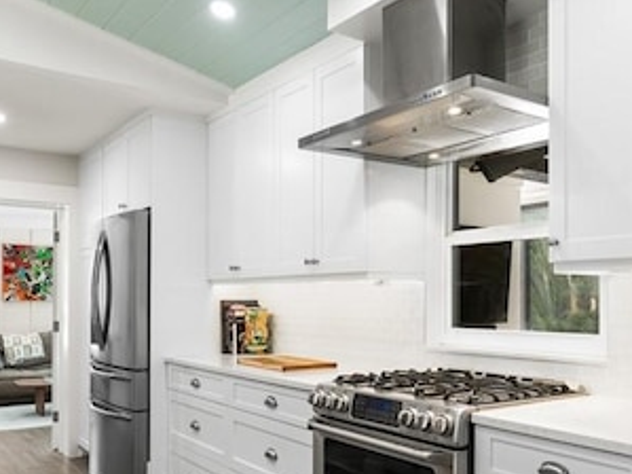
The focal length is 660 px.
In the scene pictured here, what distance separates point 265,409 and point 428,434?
120cm

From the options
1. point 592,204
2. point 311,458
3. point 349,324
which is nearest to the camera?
point 592,204

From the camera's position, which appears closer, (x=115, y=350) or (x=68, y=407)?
(x=115, y=350)

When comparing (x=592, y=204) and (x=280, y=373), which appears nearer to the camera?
(x=592, y=204)

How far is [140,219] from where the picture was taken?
13.7ft

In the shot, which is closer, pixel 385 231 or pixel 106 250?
pixel 385 231

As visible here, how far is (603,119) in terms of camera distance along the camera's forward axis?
2053 millimetres

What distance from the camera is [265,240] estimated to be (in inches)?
145

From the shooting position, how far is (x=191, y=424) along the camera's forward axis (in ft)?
12.4

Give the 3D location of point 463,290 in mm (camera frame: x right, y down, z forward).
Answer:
(672, 252, 2984)

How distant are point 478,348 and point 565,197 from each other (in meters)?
0.91

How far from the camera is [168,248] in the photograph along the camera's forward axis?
4170 mm

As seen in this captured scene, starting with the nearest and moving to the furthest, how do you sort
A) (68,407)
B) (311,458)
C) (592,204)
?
(592,204) < (311,458) < (68,407)

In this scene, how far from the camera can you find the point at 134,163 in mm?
4421

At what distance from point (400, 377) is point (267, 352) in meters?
1.72

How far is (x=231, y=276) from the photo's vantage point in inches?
157

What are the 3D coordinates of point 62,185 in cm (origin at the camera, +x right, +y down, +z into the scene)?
(-206, -40, 551)

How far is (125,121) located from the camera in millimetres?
4552

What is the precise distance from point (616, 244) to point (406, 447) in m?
0.91

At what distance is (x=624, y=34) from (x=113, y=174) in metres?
3.63

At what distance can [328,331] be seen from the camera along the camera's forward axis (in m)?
3.74

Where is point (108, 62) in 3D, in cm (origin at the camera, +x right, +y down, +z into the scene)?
(-114, -94, 377)

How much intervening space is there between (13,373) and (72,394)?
114 inches
